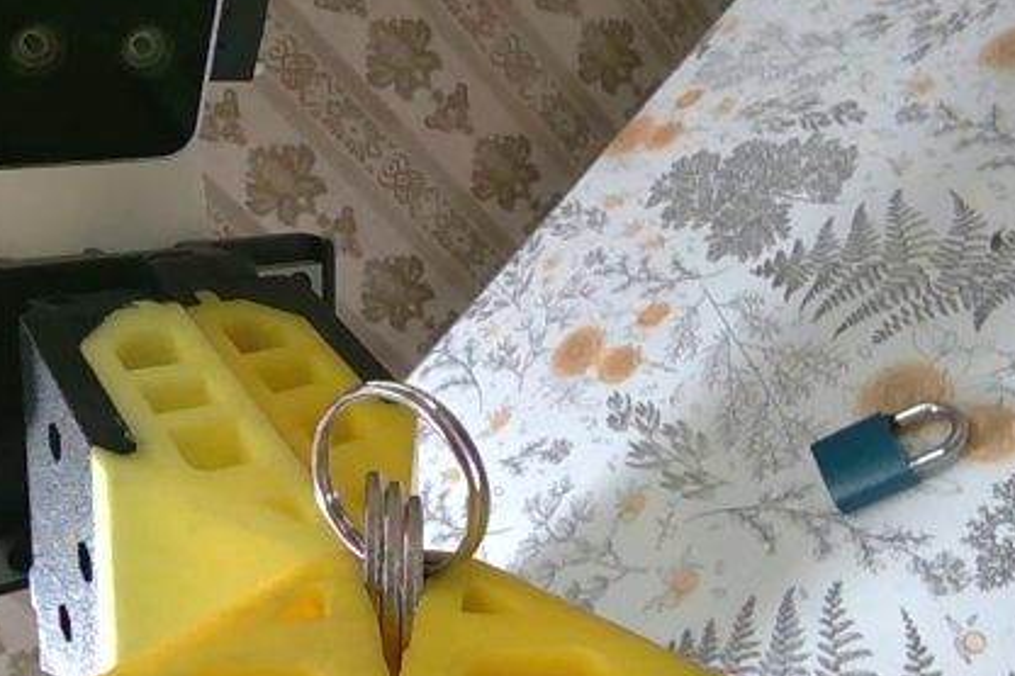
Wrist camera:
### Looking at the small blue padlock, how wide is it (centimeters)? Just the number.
3.1

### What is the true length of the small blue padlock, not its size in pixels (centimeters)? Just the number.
6.3

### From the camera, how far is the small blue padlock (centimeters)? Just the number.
40.6

